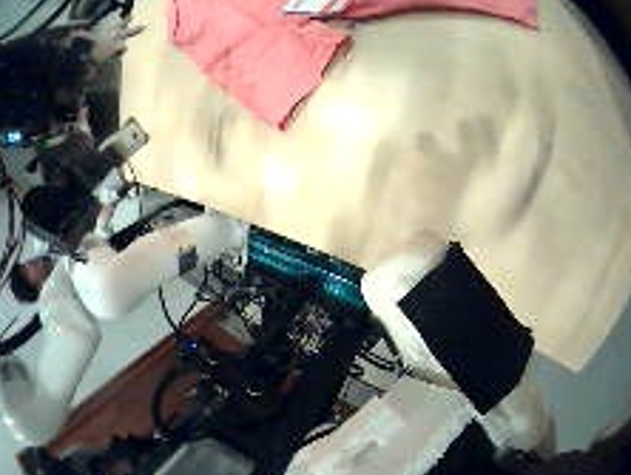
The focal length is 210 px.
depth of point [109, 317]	20.1 cm
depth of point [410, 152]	24.0 cm
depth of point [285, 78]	25.3 cm
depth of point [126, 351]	104.2 cm
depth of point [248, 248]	45.6 cm
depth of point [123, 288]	21.8 cm
